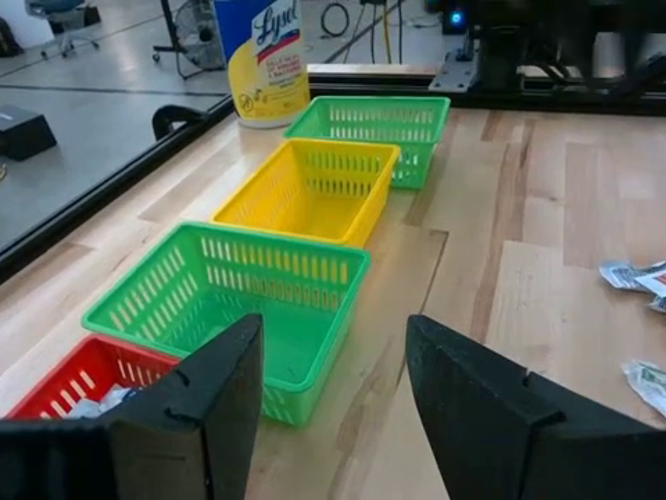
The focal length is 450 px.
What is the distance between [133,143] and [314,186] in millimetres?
2675

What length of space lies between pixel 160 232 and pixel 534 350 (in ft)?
1.106

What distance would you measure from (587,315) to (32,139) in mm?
3303

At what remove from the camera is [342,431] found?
255 millimetres

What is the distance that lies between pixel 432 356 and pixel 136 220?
0.429 metres

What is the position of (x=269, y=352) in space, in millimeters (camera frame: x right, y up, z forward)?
(-43, -69, 302)

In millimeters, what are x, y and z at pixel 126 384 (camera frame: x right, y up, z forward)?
(-122, -79, 255)

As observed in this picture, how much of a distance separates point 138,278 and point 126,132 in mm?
2994

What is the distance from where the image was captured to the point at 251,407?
0.090 m

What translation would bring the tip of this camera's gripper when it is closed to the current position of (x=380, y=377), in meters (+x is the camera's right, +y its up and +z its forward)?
(0.028, -0.059, 0.173)

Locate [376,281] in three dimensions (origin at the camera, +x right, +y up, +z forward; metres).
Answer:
(0.033, -0.024, 0.353)

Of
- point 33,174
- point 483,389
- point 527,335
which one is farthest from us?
point 33,174

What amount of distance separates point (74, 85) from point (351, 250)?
453.8cm

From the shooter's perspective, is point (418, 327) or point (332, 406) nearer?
point (418, 327)

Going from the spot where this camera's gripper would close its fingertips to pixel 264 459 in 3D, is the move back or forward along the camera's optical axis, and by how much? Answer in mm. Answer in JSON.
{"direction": "forward", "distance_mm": 134}

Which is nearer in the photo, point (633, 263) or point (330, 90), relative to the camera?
point (633, 263)

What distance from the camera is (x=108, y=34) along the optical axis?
500.9 centimetres

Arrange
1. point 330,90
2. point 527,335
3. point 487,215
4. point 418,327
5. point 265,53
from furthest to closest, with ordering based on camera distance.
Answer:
point 330,90 > point 265,53 > point 487,215 > point 527,335 > point 418,327

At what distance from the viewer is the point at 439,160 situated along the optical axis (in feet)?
1.641

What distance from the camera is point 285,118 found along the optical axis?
60.4 centimetres

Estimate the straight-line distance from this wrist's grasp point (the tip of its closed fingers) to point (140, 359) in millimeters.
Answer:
171

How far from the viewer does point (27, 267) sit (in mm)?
399

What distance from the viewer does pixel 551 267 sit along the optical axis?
0.352m

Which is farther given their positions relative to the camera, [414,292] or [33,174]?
[33,174]

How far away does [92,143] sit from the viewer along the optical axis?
2801mm

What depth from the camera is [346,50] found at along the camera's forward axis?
3.537m

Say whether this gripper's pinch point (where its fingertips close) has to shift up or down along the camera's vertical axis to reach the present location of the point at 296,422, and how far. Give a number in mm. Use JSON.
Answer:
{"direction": "down", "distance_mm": 77}
